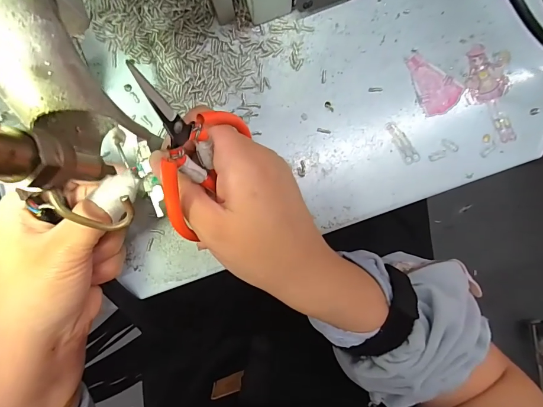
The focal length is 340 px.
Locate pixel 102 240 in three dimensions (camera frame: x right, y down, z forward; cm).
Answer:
(-9.9, 2.2, 20.2)

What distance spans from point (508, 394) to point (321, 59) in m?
0.27

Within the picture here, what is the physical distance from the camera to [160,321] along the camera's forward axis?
1.338 ft

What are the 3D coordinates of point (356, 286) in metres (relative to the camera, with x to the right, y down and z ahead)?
(0.053, 0.052, 0.214)

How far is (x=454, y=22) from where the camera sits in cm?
23.2

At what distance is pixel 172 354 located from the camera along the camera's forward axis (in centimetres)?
40.2

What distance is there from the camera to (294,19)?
235 millimetres

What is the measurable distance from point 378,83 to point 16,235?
0.23 meters

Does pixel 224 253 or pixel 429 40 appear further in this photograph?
pixel 429 40

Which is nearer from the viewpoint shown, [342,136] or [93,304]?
[93,304]

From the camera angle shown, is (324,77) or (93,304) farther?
(324,77)

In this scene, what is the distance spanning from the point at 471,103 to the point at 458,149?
0.107 feet

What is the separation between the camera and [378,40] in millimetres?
234

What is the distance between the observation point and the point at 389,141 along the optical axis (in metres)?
0.23

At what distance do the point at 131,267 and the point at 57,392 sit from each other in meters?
0.08

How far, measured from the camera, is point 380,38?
0.768 feet

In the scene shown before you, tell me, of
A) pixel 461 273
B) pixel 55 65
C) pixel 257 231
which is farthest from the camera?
pixel 461 273

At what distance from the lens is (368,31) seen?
0.768 ft

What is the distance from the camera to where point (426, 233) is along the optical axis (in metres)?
0.48

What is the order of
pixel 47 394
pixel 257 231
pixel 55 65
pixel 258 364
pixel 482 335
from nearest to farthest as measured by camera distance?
1. pixel 55 65
2. pixel 257 231
3. pixel 47 394
4. pixel 482 335
5. pixel 258 364

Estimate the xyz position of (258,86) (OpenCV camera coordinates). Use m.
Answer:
(-0.009, -0.080, 0.236)

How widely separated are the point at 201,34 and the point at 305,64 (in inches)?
2.90

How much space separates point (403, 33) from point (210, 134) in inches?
6.18
